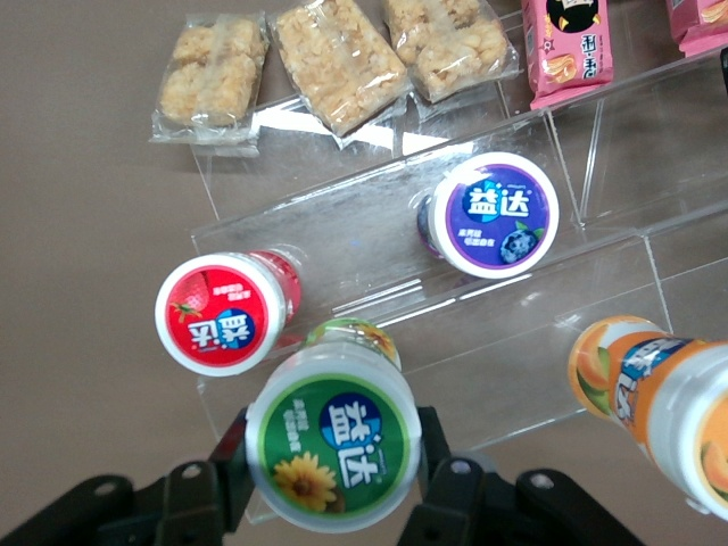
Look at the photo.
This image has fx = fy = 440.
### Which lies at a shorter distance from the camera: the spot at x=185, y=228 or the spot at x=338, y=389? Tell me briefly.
It looks like the spot at x=338, y=389 is nearer.

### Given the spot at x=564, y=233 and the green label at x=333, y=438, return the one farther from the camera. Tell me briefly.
That's the spot at x=564, y=233.

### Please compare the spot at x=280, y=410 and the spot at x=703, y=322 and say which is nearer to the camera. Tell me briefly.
That would be the spot at x=280, y=410.

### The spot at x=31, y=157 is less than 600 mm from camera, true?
yep

